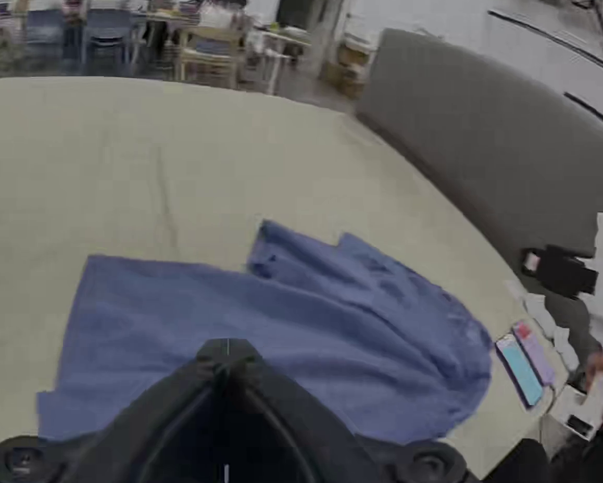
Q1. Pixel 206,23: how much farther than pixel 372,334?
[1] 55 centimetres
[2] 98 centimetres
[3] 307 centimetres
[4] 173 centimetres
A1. 4

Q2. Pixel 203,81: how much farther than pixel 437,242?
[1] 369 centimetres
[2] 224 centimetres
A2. 2

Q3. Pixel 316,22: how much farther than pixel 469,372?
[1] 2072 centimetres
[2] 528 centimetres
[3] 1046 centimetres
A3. 2

